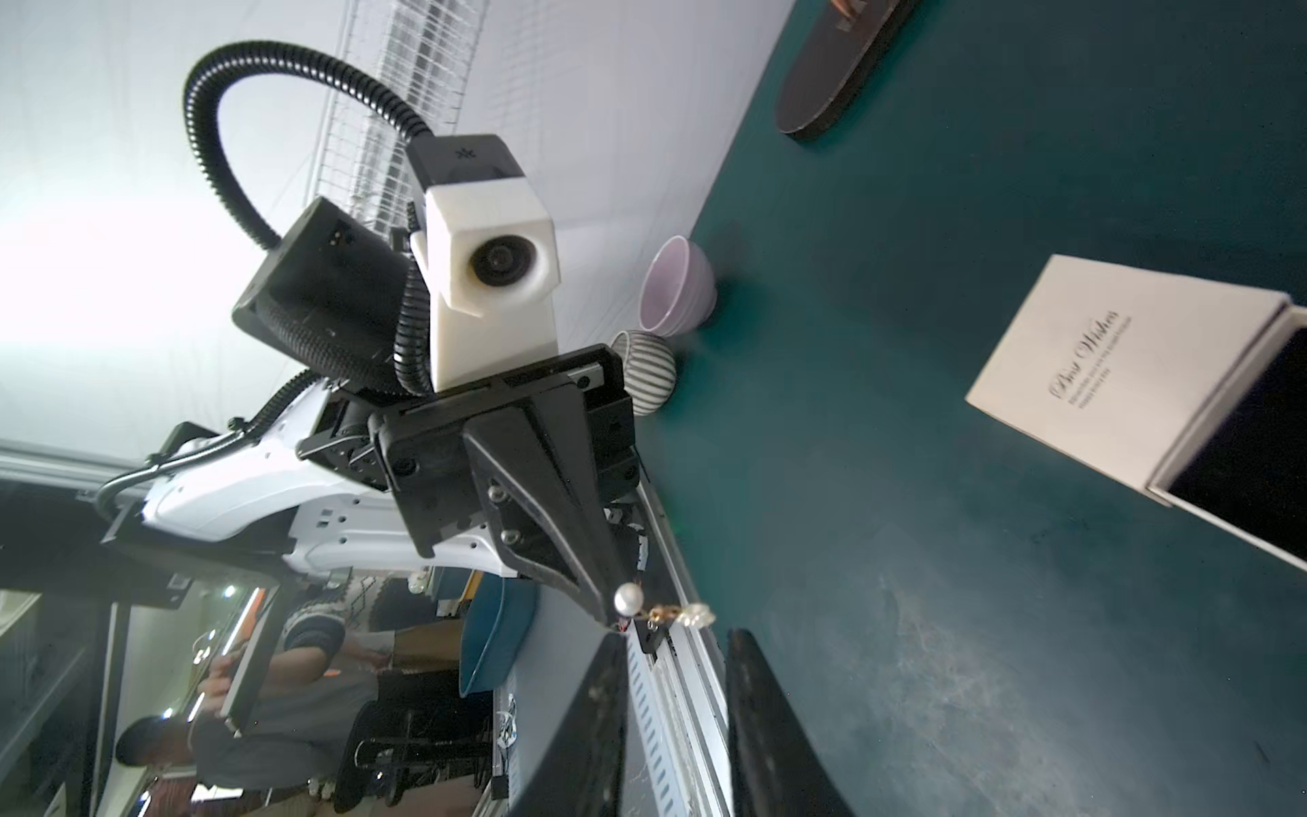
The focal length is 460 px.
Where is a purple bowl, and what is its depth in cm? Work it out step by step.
Position in the image: (683, 293)
Endpoints: (665, 336), (695, 245)
Size in the image = sqrt((695 - 665)^2 + (336 - 245)^2) = 96 px
True size ≈ 10.4 cm
Distance from the camera = focal length * true size / size in the image = 460 * 10.4 / 96 = 49.8 cm
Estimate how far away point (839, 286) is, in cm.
38.7
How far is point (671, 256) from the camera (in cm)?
57.3
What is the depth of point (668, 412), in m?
0.571
